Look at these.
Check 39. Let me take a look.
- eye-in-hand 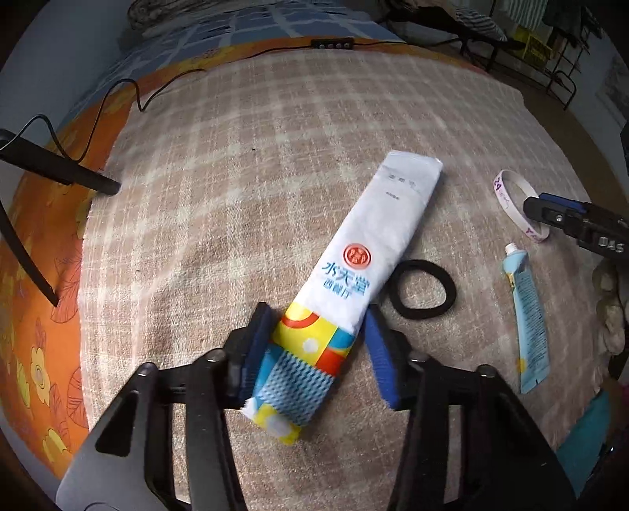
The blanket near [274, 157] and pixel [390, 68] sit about 22.0 cm from each other.
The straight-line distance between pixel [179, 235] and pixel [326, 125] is 14.0 cm.
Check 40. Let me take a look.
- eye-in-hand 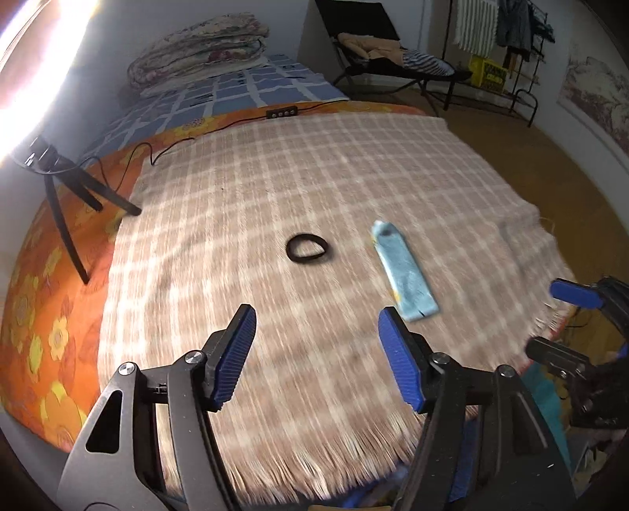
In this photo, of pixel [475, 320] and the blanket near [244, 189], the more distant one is the blanket near [244, 189].
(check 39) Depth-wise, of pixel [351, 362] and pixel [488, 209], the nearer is pixel [351, 362].
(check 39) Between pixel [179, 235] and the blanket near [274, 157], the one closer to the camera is pixel [179, 235].
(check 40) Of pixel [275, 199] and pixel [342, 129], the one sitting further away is pixel [342, 129].
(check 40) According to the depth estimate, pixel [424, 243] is 25.3 cm from the camera.
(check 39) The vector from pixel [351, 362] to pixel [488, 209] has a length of 15.5 cm.
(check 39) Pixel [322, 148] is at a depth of 17.0 cm.
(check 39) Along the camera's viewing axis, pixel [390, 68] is 23.8 cm out.
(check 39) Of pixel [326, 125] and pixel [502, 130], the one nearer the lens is pixel [326, 125].
